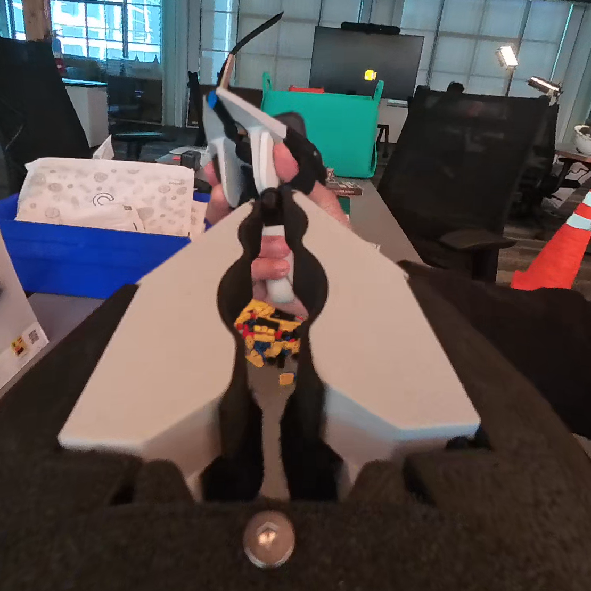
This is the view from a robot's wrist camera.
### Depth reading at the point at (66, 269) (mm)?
535

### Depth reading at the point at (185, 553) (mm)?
52

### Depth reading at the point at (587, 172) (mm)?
3580

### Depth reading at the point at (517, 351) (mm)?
397

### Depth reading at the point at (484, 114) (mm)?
1221

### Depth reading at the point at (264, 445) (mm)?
379

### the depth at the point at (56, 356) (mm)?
78

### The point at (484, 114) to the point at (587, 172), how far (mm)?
3063

